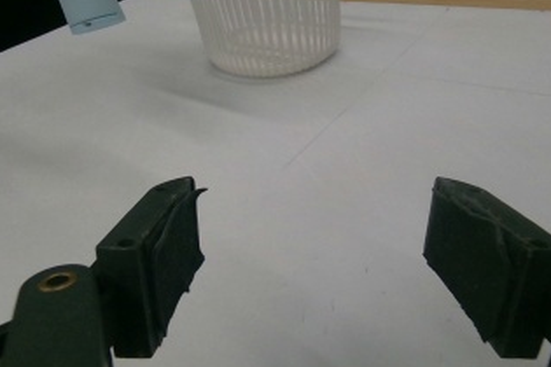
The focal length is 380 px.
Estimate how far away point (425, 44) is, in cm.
32.1
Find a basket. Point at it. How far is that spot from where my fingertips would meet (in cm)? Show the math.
Where the fingertips would meet: at (312, 215), depth ≈ 11.2 cm
Basket: at (272, 28), depth ≈ 28.5 cm
Forward = object depth − fingertip depth = 28.5 − 11.2 = 17.3 cm
Right of the fingertips ≈ -1.7 cm
Down from the fingertips ≈ -13.1 cm
Distance = √(forward² + right² + down²) = √(17.3² + (-1.7)² + (-13.1)²) = 21.8 cm
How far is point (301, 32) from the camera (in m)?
0.30
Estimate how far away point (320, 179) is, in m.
0.21
